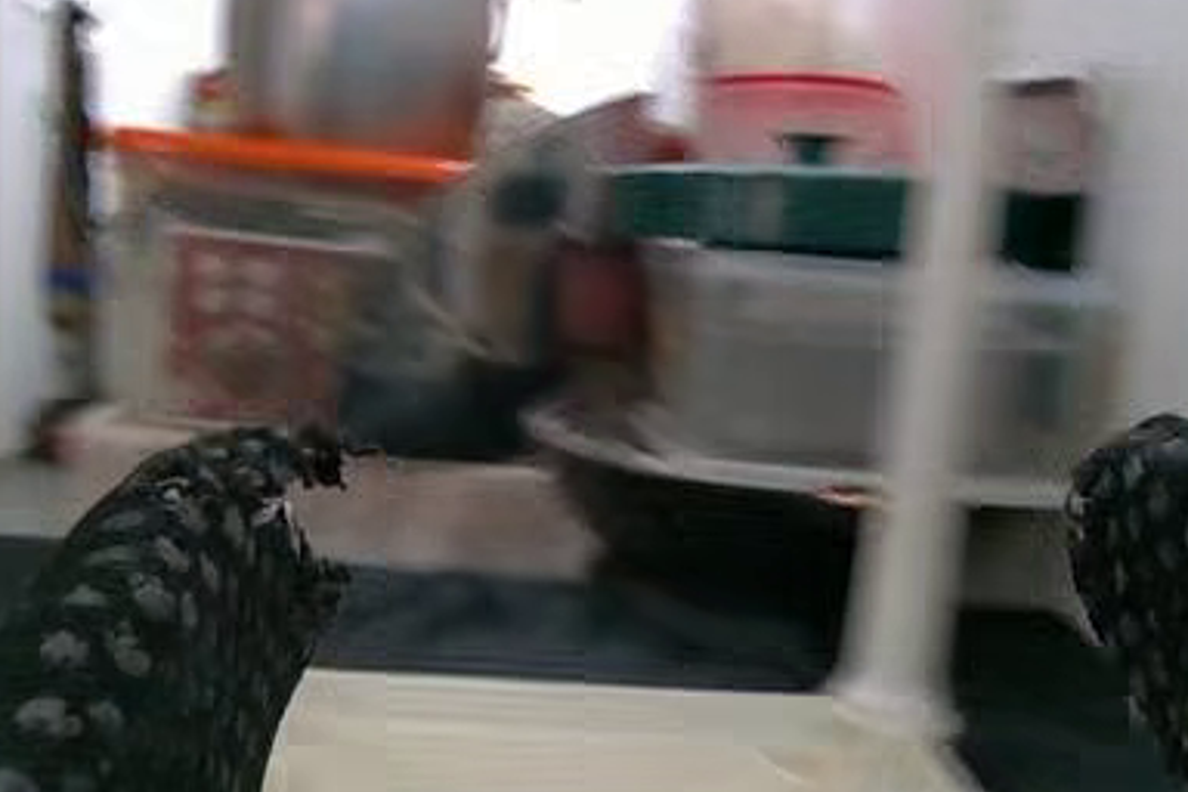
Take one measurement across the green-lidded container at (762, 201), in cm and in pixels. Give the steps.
Real size ≈ 5.1 cm
Edges: (759, 247), (765, 167)
Size in pixels = √((765 - 759)² + (247 - 167)²) = 80 px
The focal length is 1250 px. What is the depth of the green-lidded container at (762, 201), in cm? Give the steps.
Distance from the camera = focal length × real size / size in pixels = 1250 × 5.1 / 80 = 79.7 cm
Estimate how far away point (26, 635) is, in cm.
6.6
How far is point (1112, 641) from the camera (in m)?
0.092
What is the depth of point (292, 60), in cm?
118.7
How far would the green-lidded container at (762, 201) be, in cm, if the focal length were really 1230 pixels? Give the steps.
Distance from the camera = focal length × real size / size in pixels = 1230 × 5.1 / 80 = 78.4 cm
